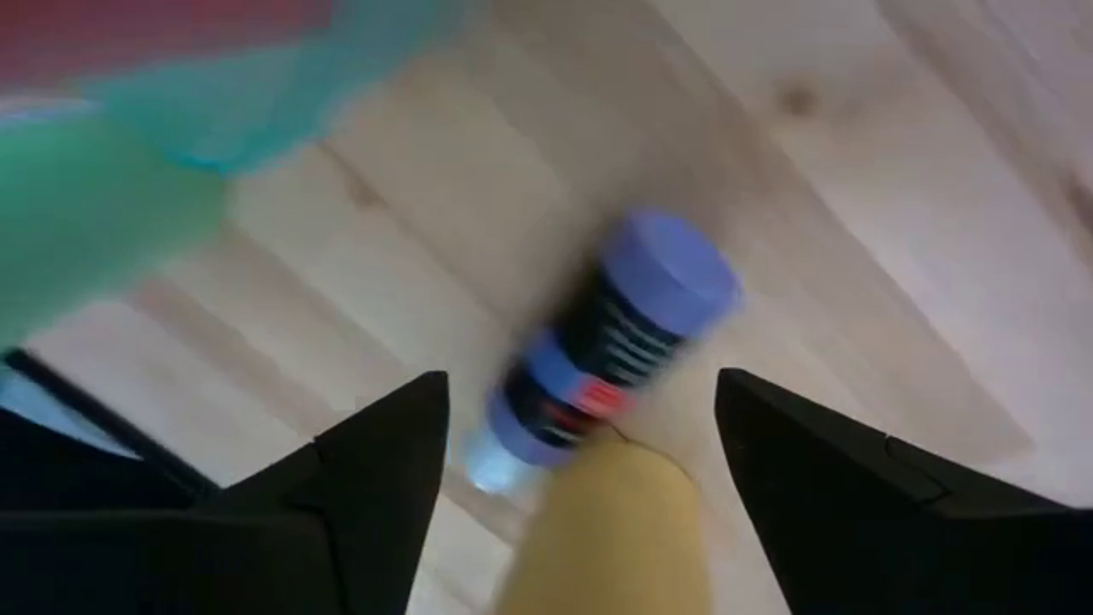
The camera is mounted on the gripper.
Does the purple bottle fit in 64 mm of space side to side?
Yes.
